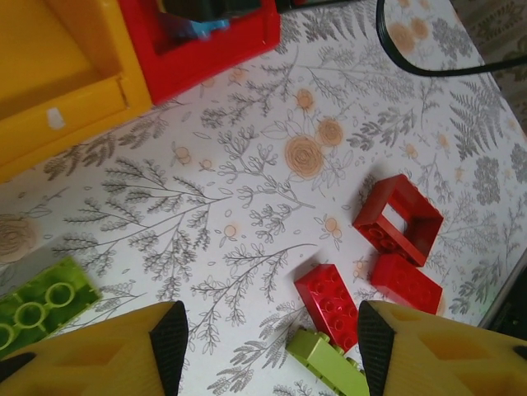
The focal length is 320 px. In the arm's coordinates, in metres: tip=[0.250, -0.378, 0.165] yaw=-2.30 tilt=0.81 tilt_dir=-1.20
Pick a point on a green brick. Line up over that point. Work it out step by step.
Green brick: at (310, 346)
Where the gripper would land: (181, 296)
Error right in the picture: about 0.089 m
Error up in the picture: about -0.038 m
Picture right, in the arm's axes = (cos(yaw), sin(yaw)) = (cos(-2.30), sin(-2.30)) = (-0.666, -0.746)
Picture up, in the arm's axes = (-sin(yaw), cos(yaw)) = (0.746, -0.666)
Move = error right * picture right + error up * picture up = 0.089 * (-0.666, -0.746) + (-0.038) * (0.746, -0.666) = (-0.088, -0.041) m
New position = tip + move = (0.250, -0.378) + (-0.088, -0.041) = (0.162, -0.419) m
Length of the move = sqrt((-0.088)^2 + (-0.041)^2) = 0.097 m
Lined up before moving (within 0.02 m)? 0.097 >= 0.02, so no
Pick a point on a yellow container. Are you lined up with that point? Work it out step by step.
Yellow container: at (43, 70)
Where the gripper would land: (181, 296)
Error right in the picture: about -0.100 m
Error up in the picture: about 0.147 m
Picture right, in the arm's axes = (cos(yaw), sin(yaw)) = (cos(-2.30), sin(-2.30)) = (-0.666, -0.746)
Picture up, in the arm's axes = (-sin(yaw), cos(yaw)) = (0.746, -0.666)
Move = error right * picture right + error up * picture up = -0.100 * (-0.666, -0.746) + 0.147 * (0.746, -0.666) = (0.176, -0.023) m
New position = tip + move = (0.250, -0.378) + (0.176, -0.023) = (0.426, -0.401) m
Length of the move = sqrt(0.176^2 + (-0.023)^2) = 0.177 m
Lined up (within 0.02 m)? 0.177 >= 0.02, so no
